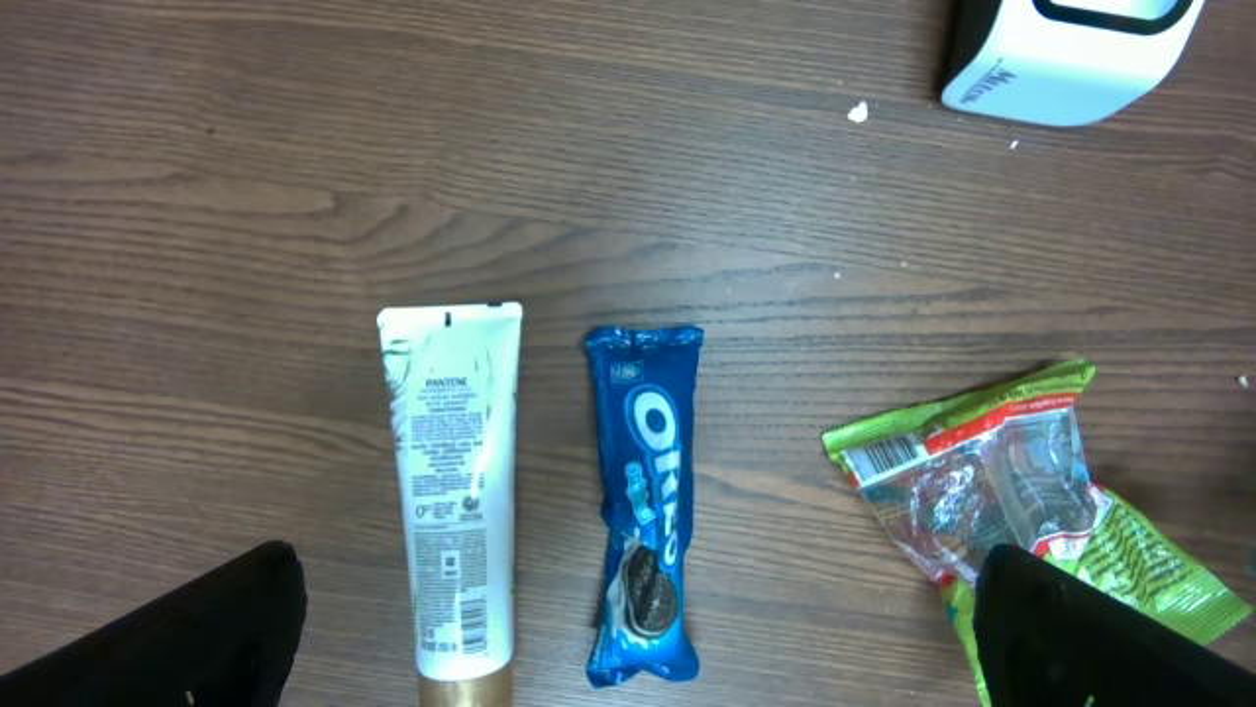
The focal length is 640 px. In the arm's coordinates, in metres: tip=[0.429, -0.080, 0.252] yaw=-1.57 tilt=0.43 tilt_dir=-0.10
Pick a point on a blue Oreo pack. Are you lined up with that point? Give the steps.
Blue Oreo pack: at (642, 362)
Spot straight below the gripper: (608, 407)
Offset right in the image ~ 0.017 m
Offset up in the image ~ 0.023 m
Image right, in the arm's axes = (cos(yaw), sin(yaw)) = (cos(-1.57), sin(-1.57)) = (0.001, -1.000)
Image up, in the arm's axes = (-sin(yaw), cos(yaw)) = (1.000, 0.001)
Move = offset right * image right + offset up * image up = 0.017 * (0.001, -1.000) + 0.023 * (1.000, 0.001) = (0.023, -0.017) m
Target = tip + move = (0.429, -0.080) + (0.023, -0.017) = (0.452, -0.097) m
Distance to move = sqrt(0.023**2 + (-0.017)**2) = 0.029 m
Lined up (within 0.02 m)? 0.029 >= 0.02, so no
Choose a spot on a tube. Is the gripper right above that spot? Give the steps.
Tube: at (452, 344)
Spot straight below the gripper: (608, 407)
Offset right in the image ~ -0.083 m
Offset up in the image ~ 0.031 m
Image right, in the arm's axes = (cos(yaw), sin(yaw)) = (cos(-1.57), sin(-1.57)) = (0.001, -1.000)
Image up, in the arm's axes = (-sin(yaw), cos(yaw)) = (1.000, 0.001)
Move = offset right * image right + offset up * image up = -0.083 * (0.001, -1.000) + 0.031 * (1.000, 0.001) = (0.031, 0.083) m
Target = tip + move = (0.429, -0.080) + (0.031, 0.083) = (0.460, 0.003) m
Distance to move = sqrt(0.031**2 + 0.083**2) = 0.089 m
Lined up (within 0.02 m)? 0.089 >= 0.02, so no
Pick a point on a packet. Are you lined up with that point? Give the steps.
Packet: at (966, 468)
Spot straight below the gripper: (608, 407)
Offset right in the image ~ 0.195 m
Offset up in the image ~ -0.033 m
Image right, in the arm's axes = (cos(yaw), sin(yaw)) = (cos(-1.57), sin(-1.57)) = (0.001, -1.000)
Image up, in the arm's axes = (-sin(yaw), cos(yaw)) = (1.000, 0.001)
Move = offset right * image right + offset up * image up = 0.195 * (0.001, -1.000) + (-0.033) * (1.000, 0.001) = (-0.033, -0.195) m
Target = tip + move = (0.429, -0.080) + (-0.033, -0.195) = (0.396, -0.275) m
Distance to move = sqrt((-0.033)**2 + (-0.195)**2) = 0.198 m
Lined up (within 0.02 m)? 0.198 >= 0.02, so no
